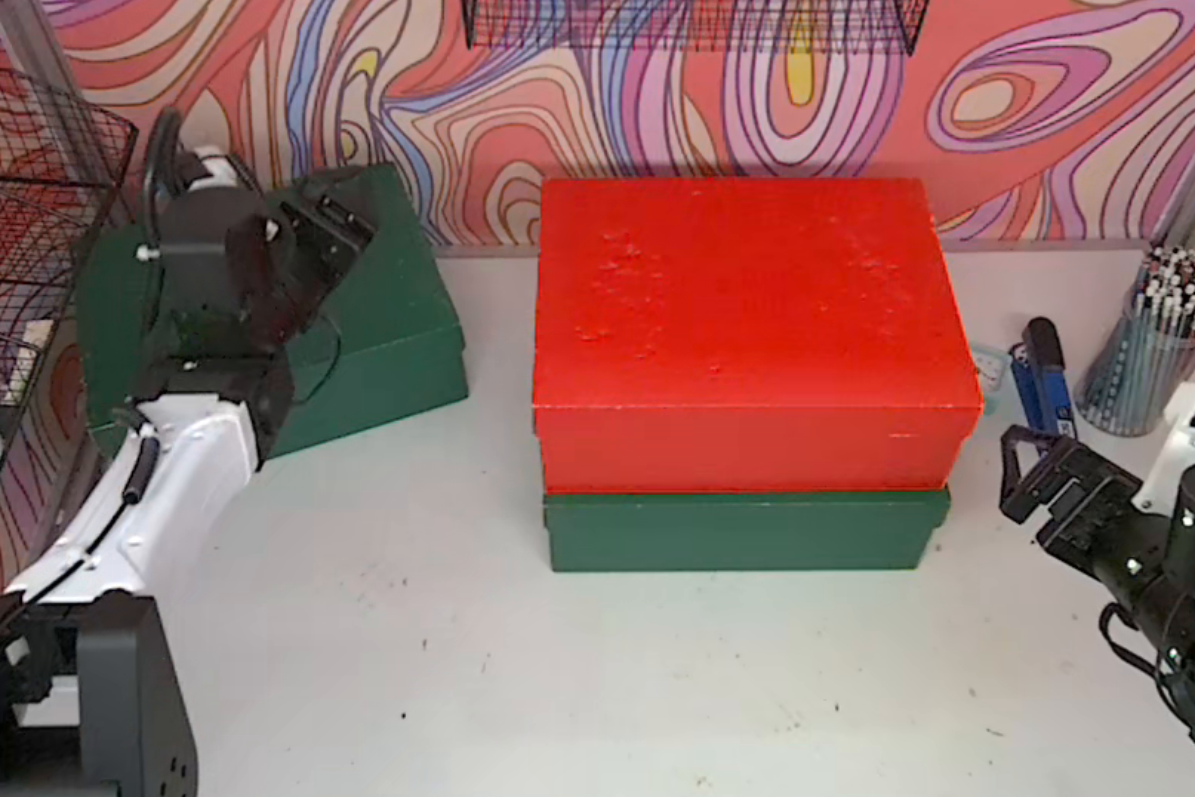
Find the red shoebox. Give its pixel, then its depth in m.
(686, 338), 0.869 m
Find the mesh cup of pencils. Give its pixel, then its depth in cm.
(1145, 371), 100.4 cm
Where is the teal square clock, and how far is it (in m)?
(995, 384), 1.079 m
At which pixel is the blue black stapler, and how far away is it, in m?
(1038, 369), 1.076 m
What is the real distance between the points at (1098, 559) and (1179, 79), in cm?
65.8
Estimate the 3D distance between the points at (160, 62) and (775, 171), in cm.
64.2
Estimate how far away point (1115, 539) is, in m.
0.665
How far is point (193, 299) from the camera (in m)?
0.659
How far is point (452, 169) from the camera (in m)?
1.185
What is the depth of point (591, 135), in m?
1.154
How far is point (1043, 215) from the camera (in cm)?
125.1
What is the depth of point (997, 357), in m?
1.112
